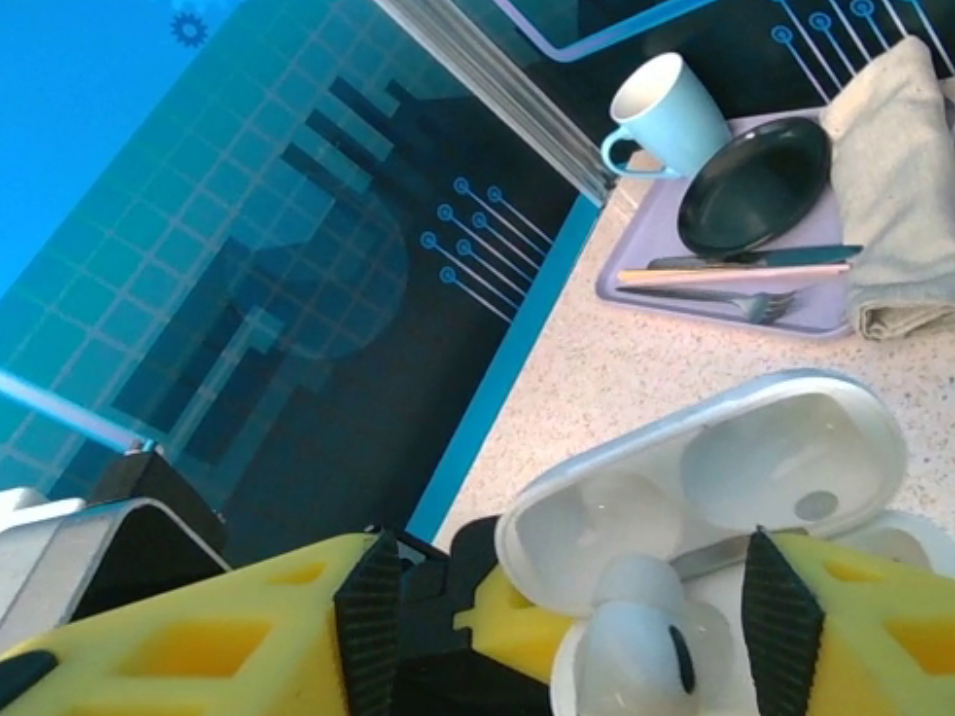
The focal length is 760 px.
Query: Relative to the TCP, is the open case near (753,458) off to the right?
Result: Yes
